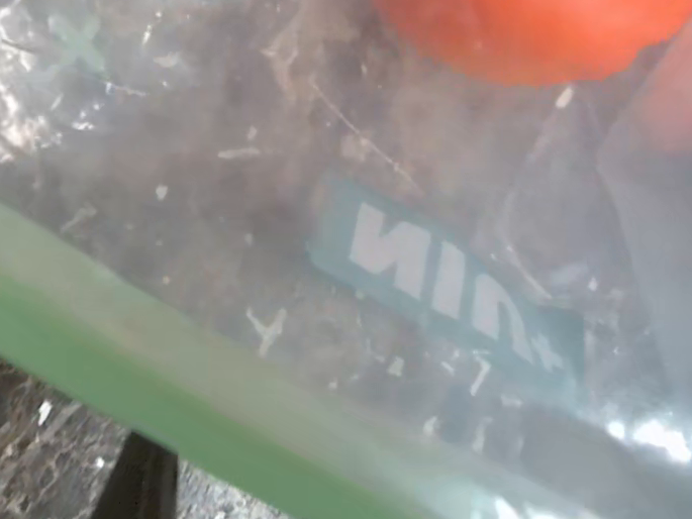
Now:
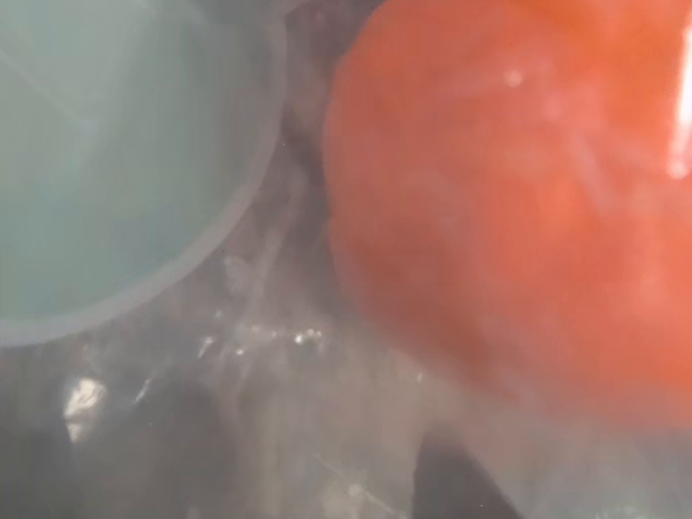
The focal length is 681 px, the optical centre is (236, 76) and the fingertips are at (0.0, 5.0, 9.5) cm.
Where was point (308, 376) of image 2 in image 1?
[339, 63]
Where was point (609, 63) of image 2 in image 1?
out of view
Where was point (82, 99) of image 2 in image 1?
out of view
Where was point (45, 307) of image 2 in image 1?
out of view
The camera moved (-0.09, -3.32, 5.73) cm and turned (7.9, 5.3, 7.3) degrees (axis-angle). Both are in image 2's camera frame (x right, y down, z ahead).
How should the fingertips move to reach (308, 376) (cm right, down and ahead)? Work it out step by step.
Same point in image 1: (339, 63)
Lens distortion: small, but non-square pixels can throw off triangulation
Depth ≈ 12.5 cm
Right of the camera ≈ 1.3 cm
Down from the camera ≈ 5.2 cm
From the fingertips = (right, down, depth) − fingertips = (1.3, 5.2, 12.5) − (0.0, 5.0, 9.5) = (1.3, 0.2, 3.0) cm
Would the fingertips close on that exact spot? no
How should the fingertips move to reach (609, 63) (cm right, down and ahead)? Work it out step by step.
Same point in image 1: out of view, so can't triangulate
Depth ≈ 9.3 cm
Right of the camera = (x − centre x) × depth ÷ focal length = (609 − 236) × 9.3 ÷ 681 = 5.1 cm
Down from the camera = (y − centre y) × depth ÷ focal length = (63 − 76) × 9.3 ÷ 681 = -0.2 cm
From the fingertips = (right, down, depth) − fingertips = (5.1, -0.2, 9.3) − (0.0, 5.0, 9.5) = (5.1, -5.2, -0.2) cm
Would the fingertips close on that exact spot? no
